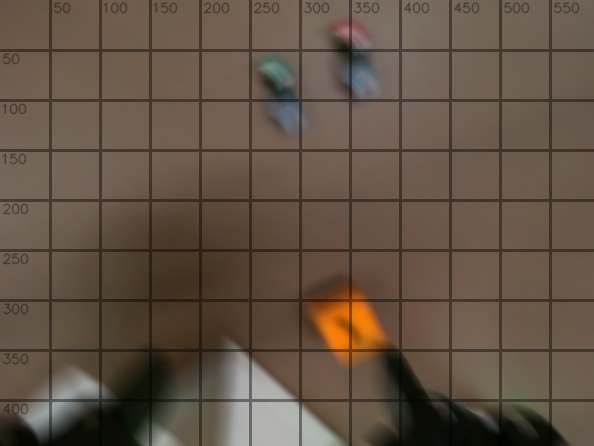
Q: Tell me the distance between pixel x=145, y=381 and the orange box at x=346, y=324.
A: 41.6 centimeters
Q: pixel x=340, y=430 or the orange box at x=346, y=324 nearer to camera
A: The orange box at x=346, y=324
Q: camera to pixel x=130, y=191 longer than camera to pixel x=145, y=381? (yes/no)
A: Yes
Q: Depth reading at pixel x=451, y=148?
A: 50.9 centimeters
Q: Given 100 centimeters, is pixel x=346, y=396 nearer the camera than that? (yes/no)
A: Yes
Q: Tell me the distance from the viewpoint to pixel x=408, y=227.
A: 53.7 centimeters
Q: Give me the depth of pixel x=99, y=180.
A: 47.5 centimeters
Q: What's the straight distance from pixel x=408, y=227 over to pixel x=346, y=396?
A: 31.2 centimeters
